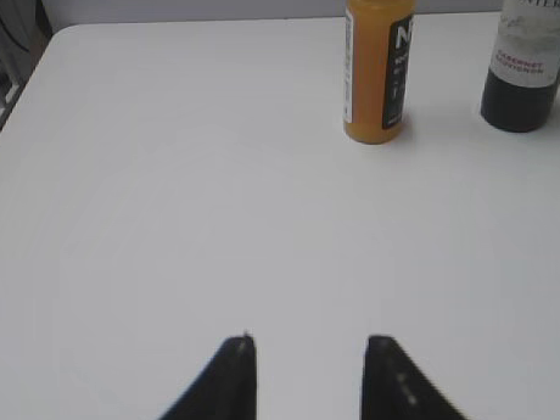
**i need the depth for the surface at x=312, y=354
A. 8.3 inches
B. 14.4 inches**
B. 14.4 inches

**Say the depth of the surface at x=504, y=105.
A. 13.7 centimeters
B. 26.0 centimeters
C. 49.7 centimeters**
C. 49.7 centimeters

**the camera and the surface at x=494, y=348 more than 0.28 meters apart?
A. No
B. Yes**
B. Yes

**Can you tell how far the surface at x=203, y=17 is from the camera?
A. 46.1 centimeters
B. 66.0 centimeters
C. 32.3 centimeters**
B. 66.0 centimeters

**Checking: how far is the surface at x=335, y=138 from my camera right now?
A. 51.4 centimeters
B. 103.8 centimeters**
A. 51.4 centimeters

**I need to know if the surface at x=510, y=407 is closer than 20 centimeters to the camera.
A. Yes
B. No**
B. No

